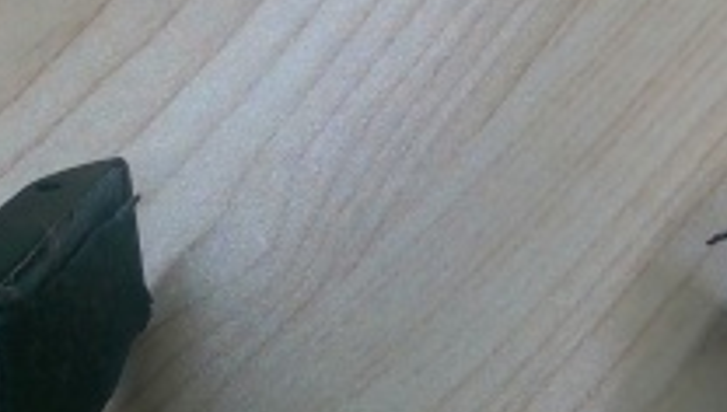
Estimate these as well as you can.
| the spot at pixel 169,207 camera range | 112 millimeters |
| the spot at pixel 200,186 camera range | 113 millimeters |
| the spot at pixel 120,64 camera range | 123 millimeters |
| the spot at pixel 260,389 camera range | 100 millimeters |
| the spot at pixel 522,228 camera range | 109 millimeters |
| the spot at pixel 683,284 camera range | 105 millimeters |
